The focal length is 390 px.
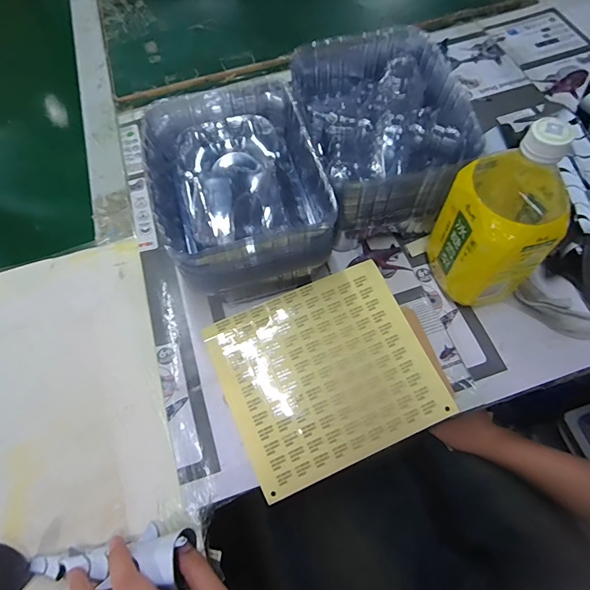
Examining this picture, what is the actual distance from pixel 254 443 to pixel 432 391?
18.8 centimetres

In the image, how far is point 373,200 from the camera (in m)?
0.39

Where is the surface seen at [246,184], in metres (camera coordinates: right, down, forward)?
(-0.049, -0.110, 0.388)

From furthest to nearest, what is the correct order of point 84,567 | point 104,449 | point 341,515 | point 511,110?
point 511,110
point 341,515
point 104,449
point 84,567

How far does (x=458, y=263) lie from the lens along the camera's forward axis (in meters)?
0.39

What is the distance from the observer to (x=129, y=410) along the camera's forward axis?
403 mm

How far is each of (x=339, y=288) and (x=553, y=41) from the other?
57.9cm

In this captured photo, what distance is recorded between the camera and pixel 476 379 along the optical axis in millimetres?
407

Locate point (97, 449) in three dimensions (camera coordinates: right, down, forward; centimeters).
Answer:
(-20.0, 15.6, 39.2)

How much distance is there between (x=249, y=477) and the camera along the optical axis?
0.38 meters

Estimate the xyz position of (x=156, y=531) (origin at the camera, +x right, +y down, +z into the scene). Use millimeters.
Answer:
(-126, 215, 352)

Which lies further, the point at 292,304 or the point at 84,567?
the point at 292,304

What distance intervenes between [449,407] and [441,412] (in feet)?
0.03

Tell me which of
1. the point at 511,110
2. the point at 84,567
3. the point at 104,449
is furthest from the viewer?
the point at 511,110

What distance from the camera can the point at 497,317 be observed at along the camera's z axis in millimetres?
435

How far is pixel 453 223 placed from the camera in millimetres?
377

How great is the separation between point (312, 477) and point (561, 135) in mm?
354

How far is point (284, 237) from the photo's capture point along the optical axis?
0.36 meters

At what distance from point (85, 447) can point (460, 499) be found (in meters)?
0.43

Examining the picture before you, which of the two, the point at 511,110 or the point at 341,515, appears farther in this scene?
the point at 511,110

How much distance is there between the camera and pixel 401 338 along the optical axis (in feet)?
1.37

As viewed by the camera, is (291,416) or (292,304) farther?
(292,304)

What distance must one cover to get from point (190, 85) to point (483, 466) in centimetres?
69.7
